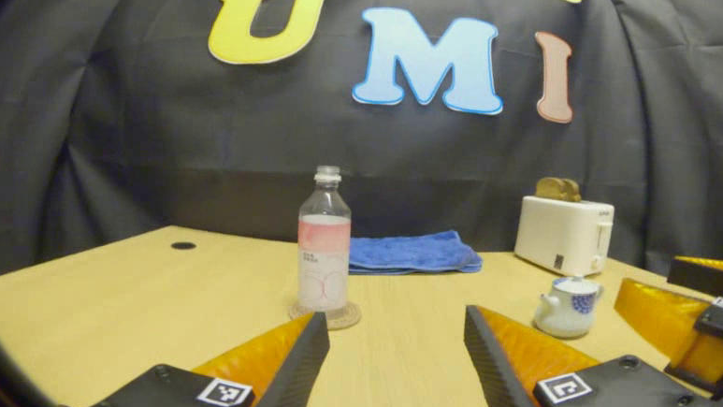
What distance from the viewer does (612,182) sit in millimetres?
710

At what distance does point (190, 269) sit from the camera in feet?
1.589

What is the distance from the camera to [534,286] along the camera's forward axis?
0.476m

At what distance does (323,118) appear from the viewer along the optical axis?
67.2cm

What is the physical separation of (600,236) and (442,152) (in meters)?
0.424

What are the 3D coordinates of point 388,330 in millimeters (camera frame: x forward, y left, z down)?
(351, -32, 186)

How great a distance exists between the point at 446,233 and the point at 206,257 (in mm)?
561

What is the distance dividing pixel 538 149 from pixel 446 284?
496 millimetres

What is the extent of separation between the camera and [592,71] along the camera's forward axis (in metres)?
0.660

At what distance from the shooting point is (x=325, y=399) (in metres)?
0.214

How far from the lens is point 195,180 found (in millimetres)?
703

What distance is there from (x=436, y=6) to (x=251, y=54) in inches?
20.47

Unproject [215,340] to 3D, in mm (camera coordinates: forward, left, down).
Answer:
(284, 171, 181)

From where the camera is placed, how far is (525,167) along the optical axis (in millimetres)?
696

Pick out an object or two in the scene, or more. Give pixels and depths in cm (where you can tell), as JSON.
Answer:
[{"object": "round coaster", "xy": [345, 317], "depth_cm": 37.9}, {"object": "white toaster", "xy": [563, 235], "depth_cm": 50.7}, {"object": "small white teapot", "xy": [563, 306], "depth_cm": 28.0}, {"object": "folded blue towel", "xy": [412, 254], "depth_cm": 60.5}, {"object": "clear water bottle", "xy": [324, 239]}, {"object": "wooden table", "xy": [97, 300]}]

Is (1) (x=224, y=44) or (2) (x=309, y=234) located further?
(1) (x=224, y=44)

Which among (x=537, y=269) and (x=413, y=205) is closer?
(x=537, y=269)

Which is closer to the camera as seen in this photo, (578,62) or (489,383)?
(489,383)
